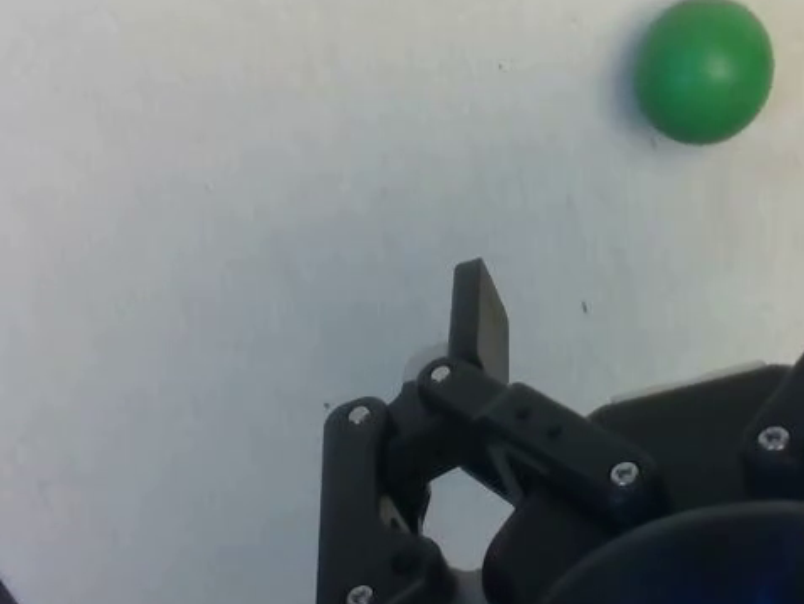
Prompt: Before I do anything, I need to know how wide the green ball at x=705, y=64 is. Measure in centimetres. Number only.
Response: 4.1

